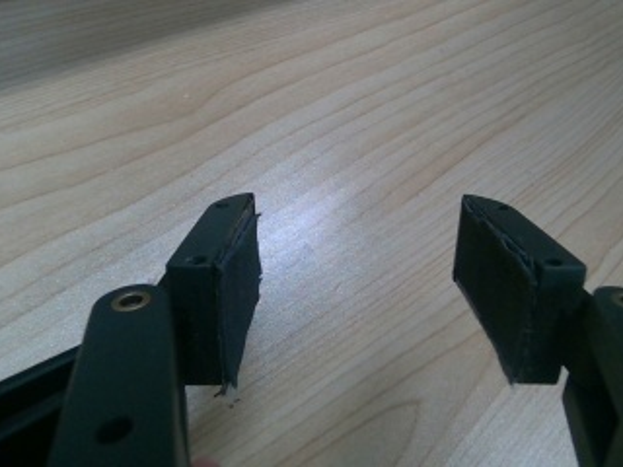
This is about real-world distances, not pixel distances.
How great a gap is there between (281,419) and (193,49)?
137 millimetres

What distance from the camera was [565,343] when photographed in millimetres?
75

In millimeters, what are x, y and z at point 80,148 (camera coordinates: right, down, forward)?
(-73, -27, 138)

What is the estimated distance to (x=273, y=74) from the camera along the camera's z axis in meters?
0.168

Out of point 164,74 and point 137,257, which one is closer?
point 137,257

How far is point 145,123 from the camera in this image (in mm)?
146

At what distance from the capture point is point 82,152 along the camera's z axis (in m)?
0.138

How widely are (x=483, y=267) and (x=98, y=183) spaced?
0.376 ft

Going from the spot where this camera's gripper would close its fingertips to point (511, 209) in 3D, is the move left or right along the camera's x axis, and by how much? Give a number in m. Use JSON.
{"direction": "right", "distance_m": 0.035}

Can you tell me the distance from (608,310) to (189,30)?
0.169m

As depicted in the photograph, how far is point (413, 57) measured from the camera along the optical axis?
190mm

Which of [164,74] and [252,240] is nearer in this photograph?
[252,240]

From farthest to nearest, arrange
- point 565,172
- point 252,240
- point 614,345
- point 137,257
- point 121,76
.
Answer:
point 565,172 → point 121,76 → point 137,257 → point 252,240 → point 614,345

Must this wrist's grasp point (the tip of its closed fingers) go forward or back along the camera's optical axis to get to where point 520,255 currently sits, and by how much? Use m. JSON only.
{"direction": "back", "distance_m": 0.031}

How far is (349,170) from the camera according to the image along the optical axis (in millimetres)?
156

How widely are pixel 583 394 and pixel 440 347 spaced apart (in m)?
0.067

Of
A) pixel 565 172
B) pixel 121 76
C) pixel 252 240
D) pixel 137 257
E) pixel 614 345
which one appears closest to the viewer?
pixel 614 345

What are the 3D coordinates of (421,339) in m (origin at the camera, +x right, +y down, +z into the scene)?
(0.035, 0.034, 0.134)

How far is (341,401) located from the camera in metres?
0.121

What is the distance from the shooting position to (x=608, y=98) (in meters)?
0.210

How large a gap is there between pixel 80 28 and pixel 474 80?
0.537ft

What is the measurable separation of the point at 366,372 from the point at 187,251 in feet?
0.234

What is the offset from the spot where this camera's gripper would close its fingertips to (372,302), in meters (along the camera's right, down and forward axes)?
(0.010, 0.027, 0.028)

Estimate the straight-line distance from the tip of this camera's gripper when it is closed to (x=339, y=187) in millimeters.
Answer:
46

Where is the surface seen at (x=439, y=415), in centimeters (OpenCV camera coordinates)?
(3.8, 5.5, 12.5)

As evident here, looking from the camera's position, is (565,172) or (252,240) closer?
(252,240)

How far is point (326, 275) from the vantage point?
137 millimetres
